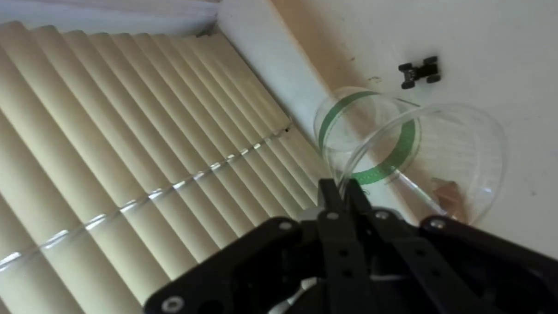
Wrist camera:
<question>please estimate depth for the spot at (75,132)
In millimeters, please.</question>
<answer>188 millimeters.</answer>
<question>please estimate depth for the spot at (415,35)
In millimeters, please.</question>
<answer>348 millimeters.</answer>
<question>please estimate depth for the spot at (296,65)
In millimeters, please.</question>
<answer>339 millimeters.</answer>
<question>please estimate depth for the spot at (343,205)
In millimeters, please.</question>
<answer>139 millimeters.</answer>
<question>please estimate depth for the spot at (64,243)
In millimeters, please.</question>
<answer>154 millimeters.</answer>
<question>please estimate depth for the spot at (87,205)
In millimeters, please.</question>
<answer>170 millimeters.</answer>
